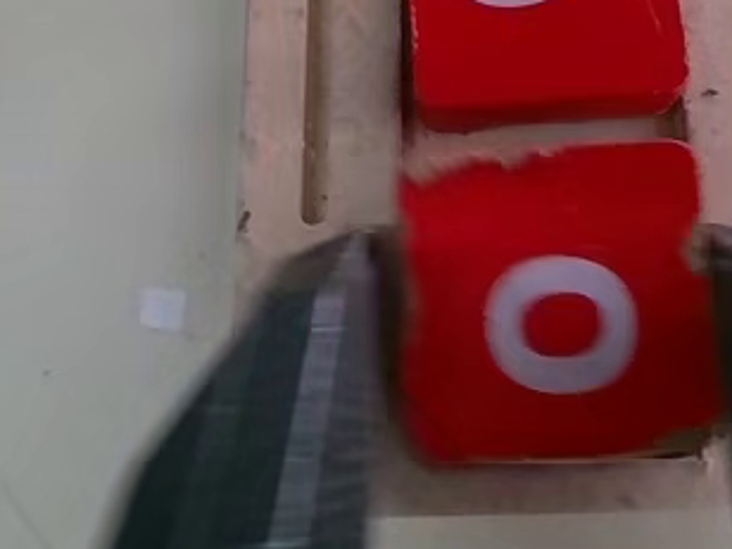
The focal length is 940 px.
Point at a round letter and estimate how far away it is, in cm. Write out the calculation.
Position in the image: (535, 279)
Edge pixels: (486, 325), (635, 325)
Span in the image = 635 - 486 = 149 px
Physical span ≈ 1.4 cm
Distance from the camera = focal length * physical span / span in the image = 940 * 1.4 / 149 = 8.8 cm
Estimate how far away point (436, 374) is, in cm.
9.3
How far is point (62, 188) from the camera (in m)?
0.113
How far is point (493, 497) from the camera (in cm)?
9.9
